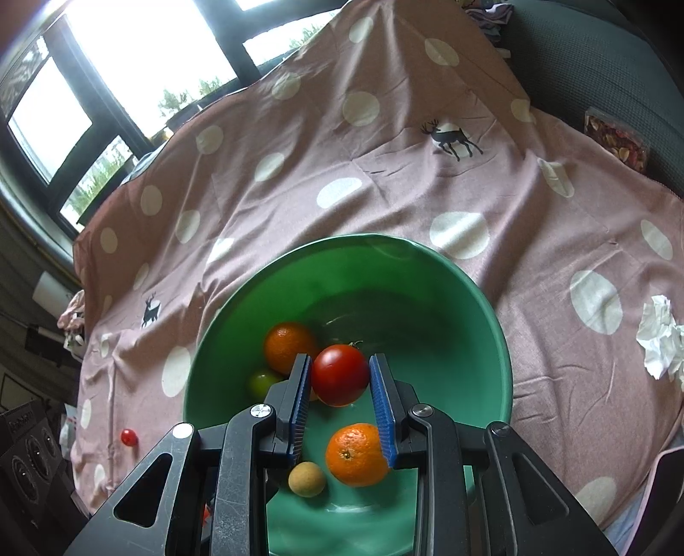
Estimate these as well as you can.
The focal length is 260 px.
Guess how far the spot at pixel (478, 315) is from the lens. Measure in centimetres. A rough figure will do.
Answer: 12 centimetres.
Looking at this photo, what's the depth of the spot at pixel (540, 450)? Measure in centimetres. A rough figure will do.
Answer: 12 centimetres.
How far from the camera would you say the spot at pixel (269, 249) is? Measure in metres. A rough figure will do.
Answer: 0.34 metres.
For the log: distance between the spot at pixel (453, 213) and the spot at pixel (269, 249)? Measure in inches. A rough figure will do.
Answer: 9 inches.
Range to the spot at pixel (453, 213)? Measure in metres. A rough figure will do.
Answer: 0.26 metres.
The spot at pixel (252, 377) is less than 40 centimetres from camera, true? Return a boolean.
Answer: True
